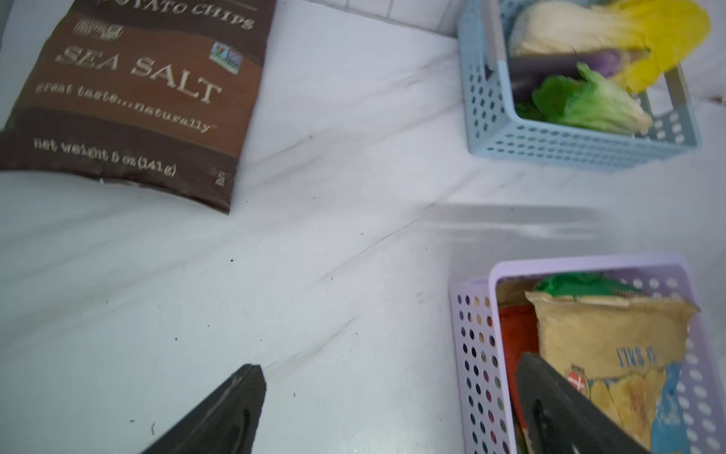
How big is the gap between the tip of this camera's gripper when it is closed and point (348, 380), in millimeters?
168

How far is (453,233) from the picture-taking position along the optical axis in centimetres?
29.5

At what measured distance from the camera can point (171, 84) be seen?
0.724 ft

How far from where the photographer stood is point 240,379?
3.24 inches

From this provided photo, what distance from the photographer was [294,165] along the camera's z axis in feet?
0.851

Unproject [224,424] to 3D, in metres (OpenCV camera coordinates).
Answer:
(-0.044, 0.053, 0.073)

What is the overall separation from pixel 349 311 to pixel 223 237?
0.134m

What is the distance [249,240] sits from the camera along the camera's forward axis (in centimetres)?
23.7

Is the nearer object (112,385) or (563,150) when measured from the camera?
(112,385)

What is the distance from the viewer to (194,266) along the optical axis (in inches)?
8.76

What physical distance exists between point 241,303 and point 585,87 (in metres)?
0.396

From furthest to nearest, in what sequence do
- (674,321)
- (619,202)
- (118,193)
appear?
(619,202) > (674,321) > (118,193)

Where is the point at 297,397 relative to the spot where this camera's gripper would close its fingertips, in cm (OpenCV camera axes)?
(-6.9, 9.0, 13.0)

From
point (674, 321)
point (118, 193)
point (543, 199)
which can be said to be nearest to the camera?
point (118, 193)

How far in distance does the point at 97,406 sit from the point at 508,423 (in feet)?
0.989

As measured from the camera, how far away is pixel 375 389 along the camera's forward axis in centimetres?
24.3

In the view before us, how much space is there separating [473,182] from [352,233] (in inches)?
6.51

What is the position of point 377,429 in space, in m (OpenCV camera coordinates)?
(0.001, 0.176, 0.238)

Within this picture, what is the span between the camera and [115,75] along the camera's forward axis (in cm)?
21.2

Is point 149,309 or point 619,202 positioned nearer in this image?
point 149,309

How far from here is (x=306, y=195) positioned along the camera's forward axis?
25.7 centimetres

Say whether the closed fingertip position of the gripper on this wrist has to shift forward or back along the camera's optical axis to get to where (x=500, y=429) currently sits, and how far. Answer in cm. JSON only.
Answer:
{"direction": "forward", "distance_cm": 9.4}

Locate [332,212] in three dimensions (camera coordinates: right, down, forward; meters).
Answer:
(-0.044, -0.015, 0.260)

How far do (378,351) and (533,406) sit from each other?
0.602ft

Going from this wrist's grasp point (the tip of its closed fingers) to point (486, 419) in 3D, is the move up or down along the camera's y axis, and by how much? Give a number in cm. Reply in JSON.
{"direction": "down", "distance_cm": 9.6}

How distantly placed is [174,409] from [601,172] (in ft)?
1.869

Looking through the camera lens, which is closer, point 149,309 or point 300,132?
point 149,309
